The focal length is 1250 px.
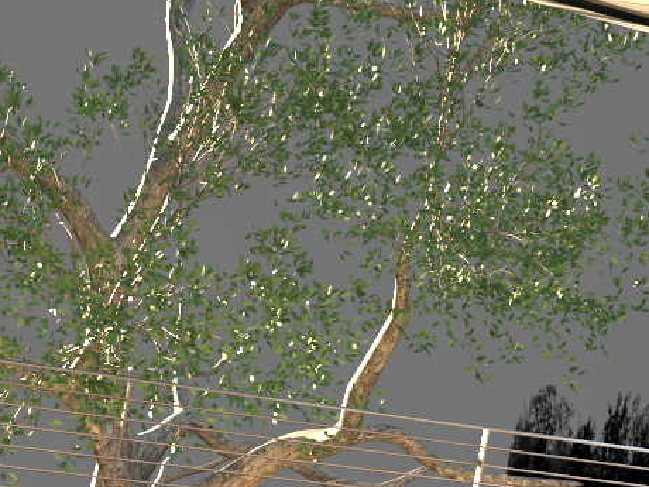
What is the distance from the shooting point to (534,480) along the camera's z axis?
1311 centimetres

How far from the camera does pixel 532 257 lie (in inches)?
341

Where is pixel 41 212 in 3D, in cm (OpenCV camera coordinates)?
(-182, -20, 799)

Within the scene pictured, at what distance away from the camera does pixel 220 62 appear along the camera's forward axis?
8.06 m

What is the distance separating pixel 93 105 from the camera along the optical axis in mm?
8369

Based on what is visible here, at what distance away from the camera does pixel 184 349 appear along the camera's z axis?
7283mm

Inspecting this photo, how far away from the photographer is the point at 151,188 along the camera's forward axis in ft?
43.7

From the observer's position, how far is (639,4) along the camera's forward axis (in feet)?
13.9

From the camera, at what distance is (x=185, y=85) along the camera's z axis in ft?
46.2

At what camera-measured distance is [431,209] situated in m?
8.19
